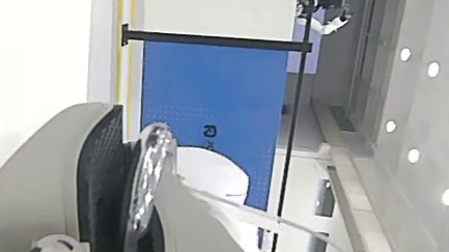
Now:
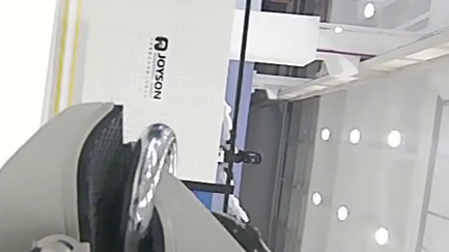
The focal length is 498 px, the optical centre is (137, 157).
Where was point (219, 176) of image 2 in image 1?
[296, 33]
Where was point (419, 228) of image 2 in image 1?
out of view
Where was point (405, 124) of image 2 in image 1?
out of view
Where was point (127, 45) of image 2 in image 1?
out of view
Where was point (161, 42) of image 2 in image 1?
out of view
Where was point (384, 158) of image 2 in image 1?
out of view
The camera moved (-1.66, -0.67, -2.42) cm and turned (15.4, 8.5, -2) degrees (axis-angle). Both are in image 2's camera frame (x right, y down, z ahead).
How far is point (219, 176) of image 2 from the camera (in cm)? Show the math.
Match in image 1: (296, 33)
Lens distortion: small
With the camera's turn undone = (296, 33) rotated by (-15.4, -8.5, 2) degrees = (216, 175)
Shift in x = 216 - 219 = -3 px, too small to triangulate
Estimated depth ~ 366.0 cm
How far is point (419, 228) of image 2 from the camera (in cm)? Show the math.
Match in image 1: out of view, so can't triangulate
Estimated depth ~ 496.5 cm
